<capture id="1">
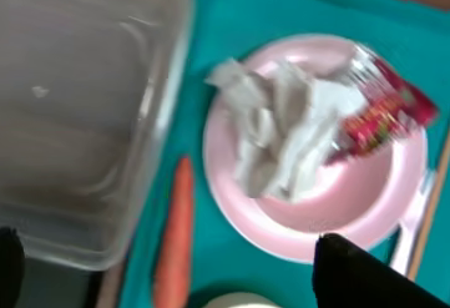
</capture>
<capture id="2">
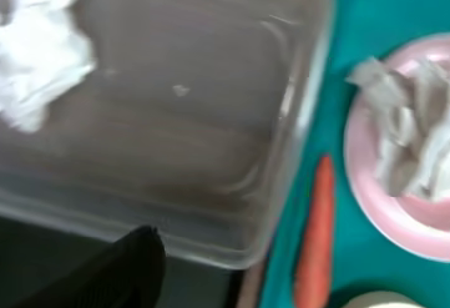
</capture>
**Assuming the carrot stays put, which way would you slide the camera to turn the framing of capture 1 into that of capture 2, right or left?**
left

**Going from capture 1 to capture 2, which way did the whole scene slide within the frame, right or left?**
right

